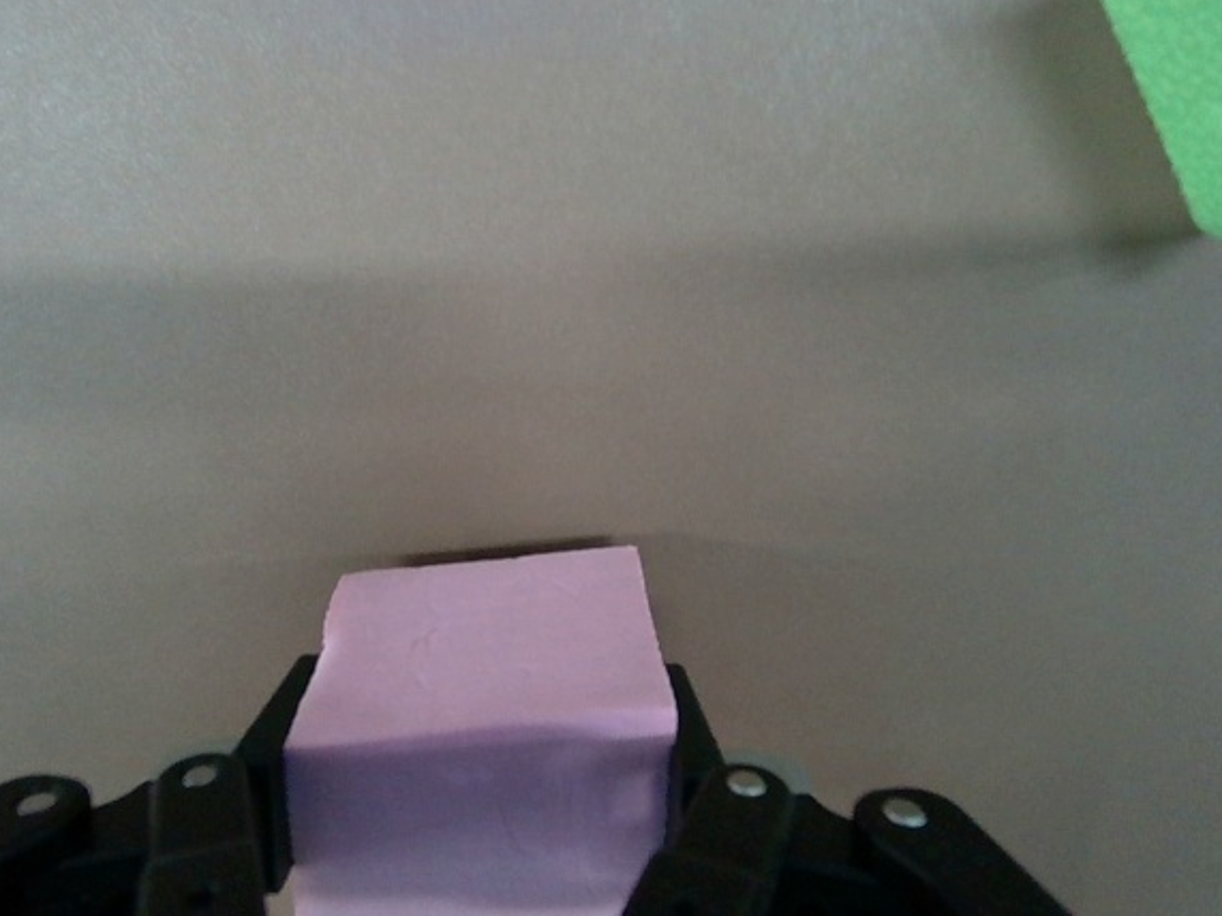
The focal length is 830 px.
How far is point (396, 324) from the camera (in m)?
0.17
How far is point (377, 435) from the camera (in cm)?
17.8
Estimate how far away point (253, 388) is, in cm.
17.5
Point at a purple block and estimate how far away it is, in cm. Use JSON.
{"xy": [478, 750], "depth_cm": 11.5}
